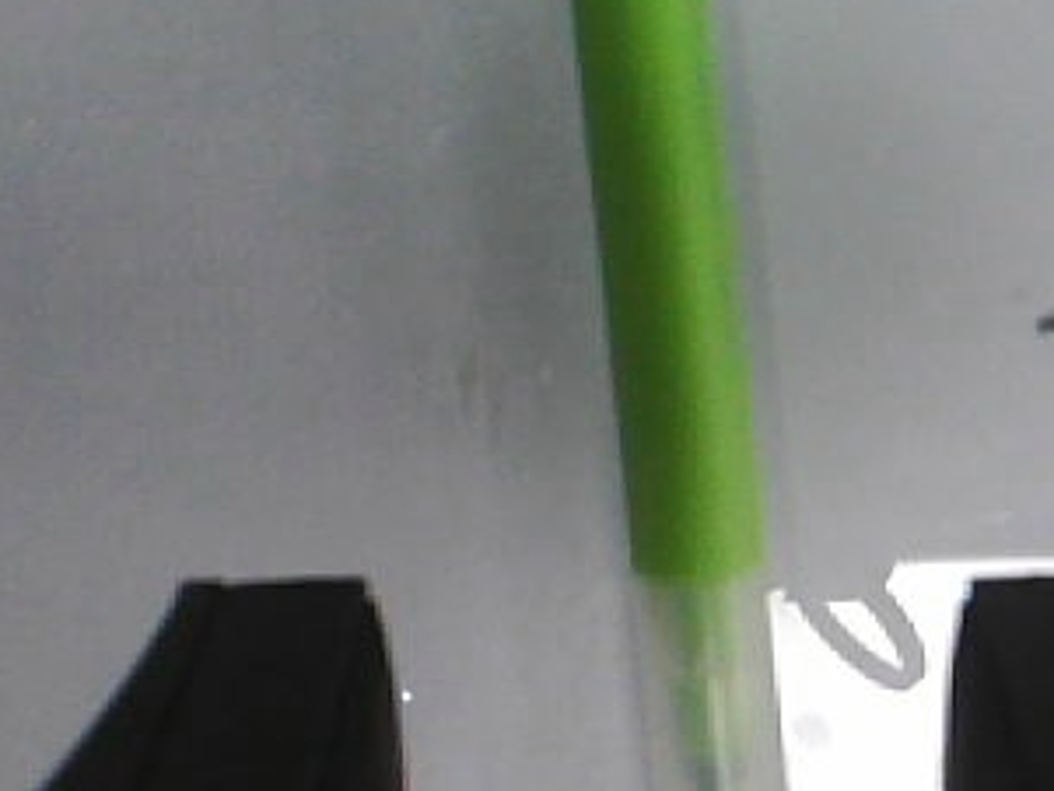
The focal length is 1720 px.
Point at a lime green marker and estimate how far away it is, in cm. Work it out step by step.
Position in the image: (667, 236)
Opposite edges: (598, 254), (738, 239)
Span in the image = sqrt((738 - 598)**2 + (254 - 239)**2) = 141 px
Actual span ~ 1.7 cm
Distance = focal length * actual span / span in the image = 1720 * 1.7 / 141 = 20.7 cm
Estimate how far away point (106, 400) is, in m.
0.212
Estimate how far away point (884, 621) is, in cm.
21.5
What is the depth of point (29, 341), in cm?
21.1
